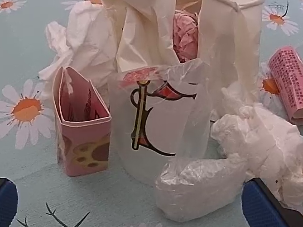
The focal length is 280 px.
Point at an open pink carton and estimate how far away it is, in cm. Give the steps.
Position in the image: (81, 135)
Endpoints: (56, 123), (111, 117)
Apparent size = √((111 - 56)² + (123 - 117)²) = 55 px
True size ≈ 2.6 cm
Distance from the camera = focal length × true size / apparent size = 280 × 2.6 / 55 = 13.2 cm
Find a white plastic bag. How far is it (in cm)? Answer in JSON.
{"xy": [156, 120], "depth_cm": 13.9}
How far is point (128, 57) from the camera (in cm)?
17.6
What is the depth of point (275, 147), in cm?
14.4
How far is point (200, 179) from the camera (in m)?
0.138
